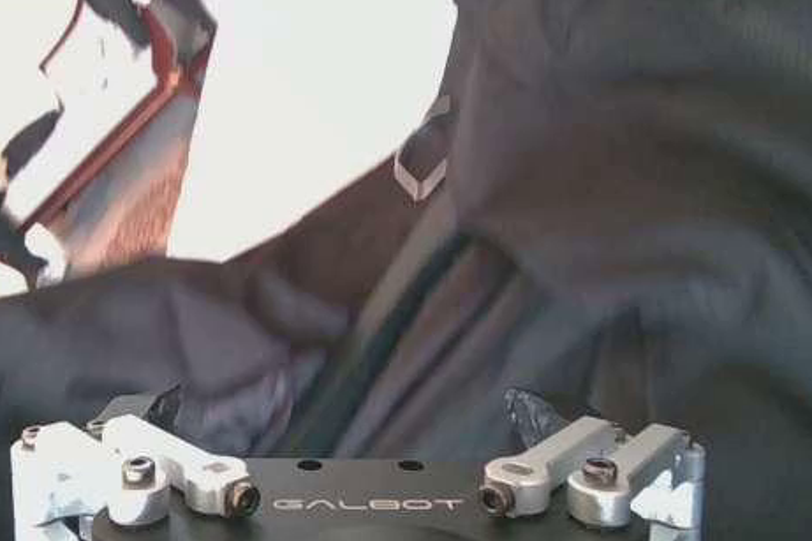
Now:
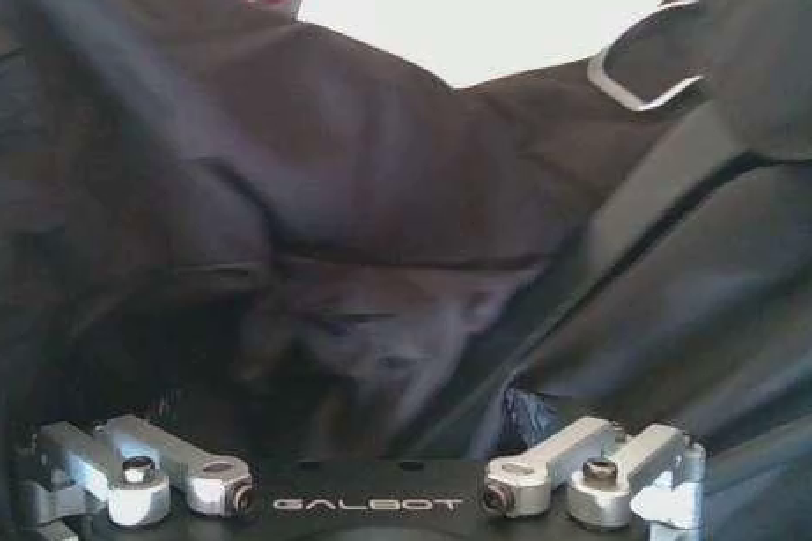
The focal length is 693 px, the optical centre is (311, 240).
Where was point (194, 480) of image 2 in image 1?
moved
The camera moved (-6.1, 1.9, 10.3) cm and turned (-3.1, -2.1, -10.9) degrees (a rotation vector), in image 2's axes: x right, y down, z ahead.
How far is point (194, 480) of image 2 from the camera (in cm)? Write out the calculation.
Same point in image 1: it moved, so can't triangulate
Depth by eye ≈ 12.5 cm
